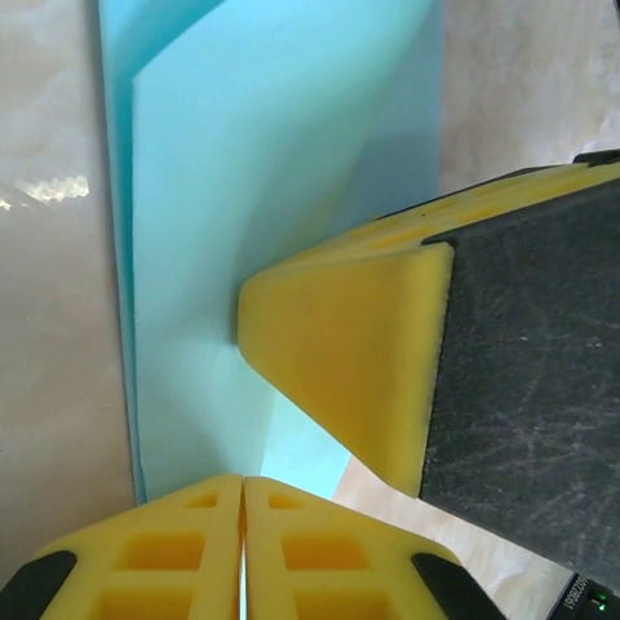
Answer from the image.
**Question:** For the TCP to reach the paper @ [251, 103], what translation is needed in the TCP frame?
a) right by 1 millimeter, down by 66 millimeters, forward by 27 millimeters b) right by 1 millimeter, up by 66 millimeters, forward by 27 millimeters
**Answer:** b)

